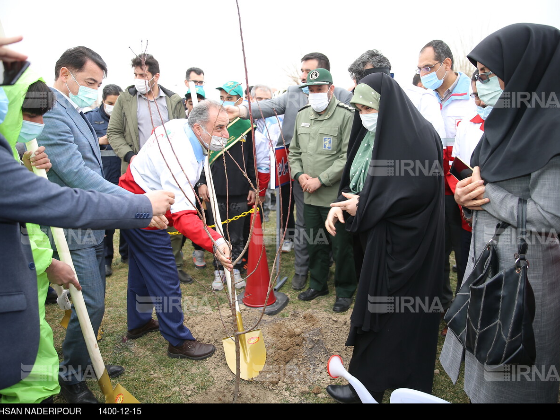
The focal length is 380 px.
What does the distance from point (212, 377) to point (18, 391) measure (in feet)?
4.78

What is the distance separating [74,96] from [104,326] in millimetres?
2214

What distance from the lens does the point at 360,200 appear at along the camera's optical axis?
2447mm

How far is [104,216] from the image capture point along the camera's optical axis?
64.4 inches

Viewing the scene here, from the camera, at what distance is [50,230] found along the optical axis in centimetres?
256

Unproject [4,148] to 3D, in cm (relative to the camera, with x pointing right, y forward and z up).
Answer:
(-100, 140, 22)

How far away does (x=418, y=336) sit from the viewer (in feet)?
8.10

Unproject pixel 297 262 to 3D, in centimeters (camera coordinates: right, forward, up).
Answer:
(22, 478, -66)

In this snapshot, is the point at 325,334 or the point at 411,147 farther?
the point at 325,334

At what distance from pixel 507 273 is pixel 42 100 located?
2.44 metres

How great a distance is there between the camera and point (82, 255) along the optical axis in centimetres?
262

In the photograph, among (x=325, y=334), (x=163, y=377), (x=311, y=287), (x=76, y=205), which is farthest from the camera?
(x=311, y=287)

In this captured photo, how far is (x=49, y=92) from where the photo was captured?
2007 mm

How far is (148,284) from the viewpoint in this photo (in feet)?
10.1

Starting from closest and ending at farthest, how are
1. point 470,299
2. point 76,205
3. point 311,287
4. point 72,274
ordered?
point 76,205, point 470,299, point 72,274, point 311,287

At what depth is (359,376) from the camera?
8.21ft

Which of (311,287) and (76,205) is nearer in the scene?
(76,205)

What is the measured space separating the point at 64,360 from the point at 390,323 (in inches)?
89.1

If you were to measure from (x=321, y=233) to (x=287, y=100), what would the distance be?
71.4 inches

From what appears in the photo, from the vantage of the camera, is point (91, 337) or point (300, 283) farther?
point (300, 283)

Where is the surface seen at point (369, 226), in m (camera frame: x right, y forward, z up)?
(0.57, 2.41, -0.11)

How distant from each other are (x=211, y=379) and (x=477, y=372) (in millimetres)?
1873

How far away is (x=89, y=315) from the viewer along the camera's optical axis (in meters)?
2.67
